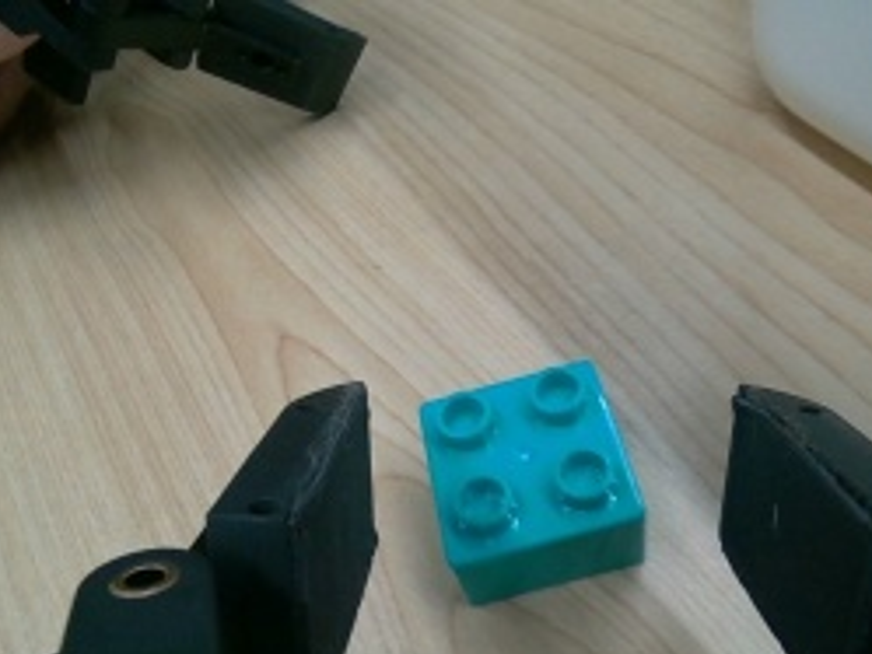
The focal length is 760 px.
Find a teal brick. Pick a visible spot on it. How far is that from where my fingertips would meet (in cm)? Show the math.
Where the fingertips would meet: at (548, 464), depth ≈ 11.2 cm
Teal brick: at (537, 477), depth ≈ 12.2 cm
Ahead = object depth - fingertip depth = 12.2 - 11.2 = 1.0 cm
Right of the fingertips ≈ -0.1 cm
Down from the fingertips ≈ 0.3 cm
Total distance = √(ahead² + right² + down²) = √(1.0² + (-0.1)² + 0.3²) = 1.0 cm
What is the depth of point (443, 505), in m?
0.122
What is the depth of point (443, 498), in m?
0.123
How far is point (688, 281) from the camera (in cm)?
16.2
